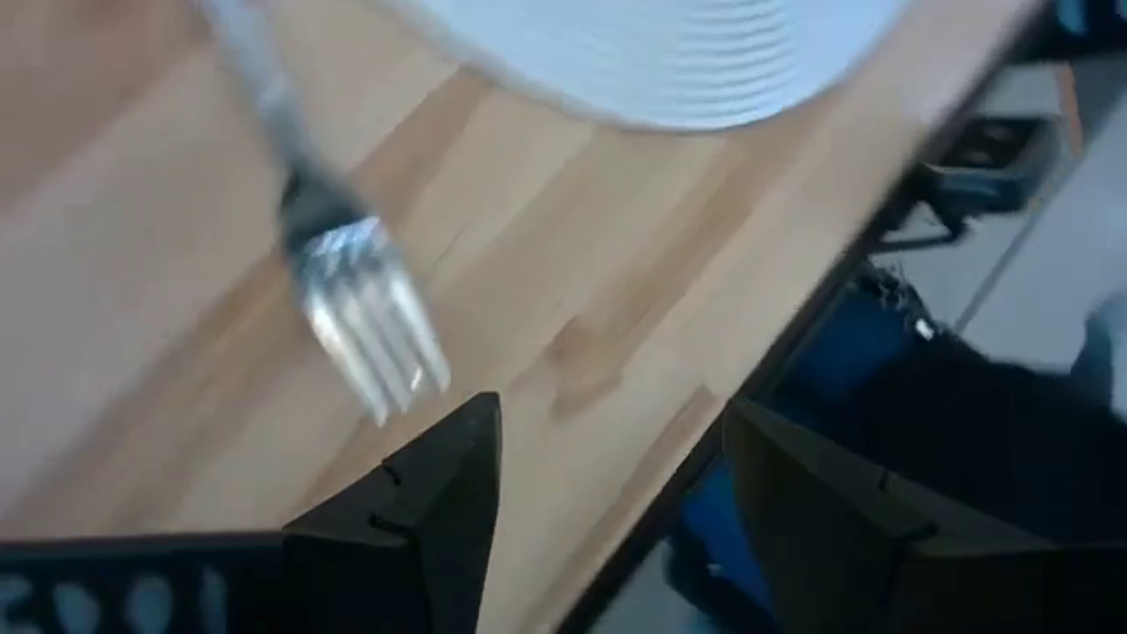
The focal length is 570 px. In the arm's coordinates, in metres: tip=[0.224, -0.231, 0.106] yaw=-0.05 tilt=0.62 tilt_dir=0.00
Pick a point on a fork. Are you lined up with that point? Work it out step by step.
Fork: at (358, 296)
Spot straight below the gripper: (406, 294)
Error right in the picture ≈ -0.016 m
Error up in the picture ≈ 0.002 m
Picture right, in the arm's axes = (cos(yaw), sin(yaw)) = (cos(-0.05), sin(-0.05)) = (0.999, -0.050)
Picture up, in the arm's axes = (-sin(yaw), cos(yaw)) = (0.050, 0.999)
Move = error right * picture right + error up * picture up = -0.016 * (0.999, -0.050) + 0.002 * (0.050, 0.999) = (-0.016, 0.003) m
Target = tip + move = (0.224, -0.231) + (-0.016, 0.003) = (0.208, -0.228) m
Length of the move = sqrt((-0.016)^2 + 0.003^2) = 0.016 m
Lined up (within 0.02 m)? 0.016 < 0.02, so yes
